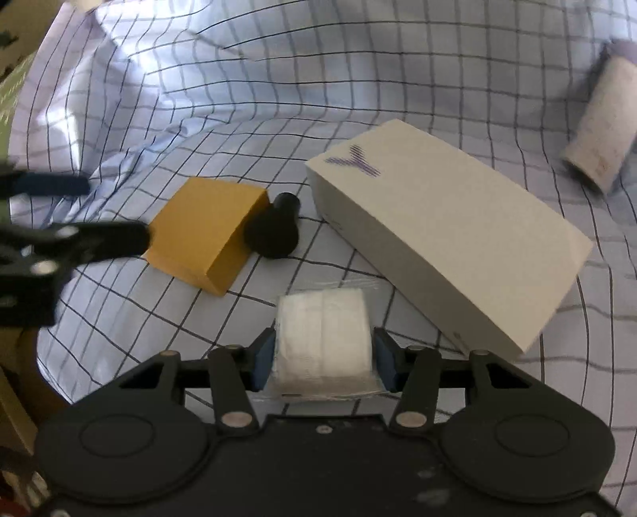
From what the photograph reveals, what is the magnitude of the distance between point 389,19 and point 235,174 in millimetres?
245

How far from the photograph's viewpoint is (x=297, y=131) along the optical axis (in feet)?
1.062

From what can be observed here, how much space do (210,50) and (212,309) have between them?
1.064ft

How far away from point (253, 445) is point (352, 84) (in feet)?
1.237

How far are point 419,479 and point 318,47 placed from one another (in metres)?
0.392

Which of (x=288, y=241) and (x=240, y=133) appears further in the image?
(x=240, y=133)

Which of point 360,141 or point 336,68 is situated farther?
point 336,68

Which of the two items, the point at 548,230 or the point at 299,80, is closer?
the point at 548,230

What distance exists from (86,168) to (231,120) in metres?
0.214

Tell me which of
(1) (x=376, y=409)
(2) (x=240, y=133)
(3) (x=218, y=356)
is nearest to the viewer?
(3) (x=218, y=356)

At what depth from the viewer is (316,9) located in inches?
9.90

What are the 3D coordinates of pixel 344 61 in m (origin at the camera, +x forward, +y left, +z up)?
(0.301, -0.022, 0.242)

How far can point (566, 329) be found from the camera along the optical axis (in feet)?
0.451

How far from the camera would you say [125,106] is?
1.101 feet

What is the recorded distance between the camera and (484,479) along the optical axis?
0.036 meters

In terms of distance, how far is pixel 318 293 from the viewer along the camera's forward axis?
0.456 feet

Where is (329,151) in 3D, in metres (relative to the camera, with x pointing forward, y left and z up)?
(0.203, -0.002, 0.079)

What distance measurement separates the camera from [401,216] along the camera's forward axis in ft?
0.506

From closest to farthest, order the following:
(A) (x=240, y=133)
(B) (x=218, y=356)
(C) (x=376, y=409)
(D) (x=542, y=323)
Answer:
(B) (x=218, y=356)
(D) (x=542, y=323)
(C) (x=376, y=409)
(A) (x=240, y=133)

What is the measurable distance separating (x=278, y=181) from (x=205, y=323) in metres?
0.150

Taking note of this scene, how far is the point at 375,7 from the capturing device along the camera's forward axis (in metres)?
0.235

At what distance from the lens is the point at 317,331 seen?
124mm

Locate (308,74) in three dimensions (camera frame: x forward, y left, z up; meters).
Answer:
(0.319, 0.022, 0.235)
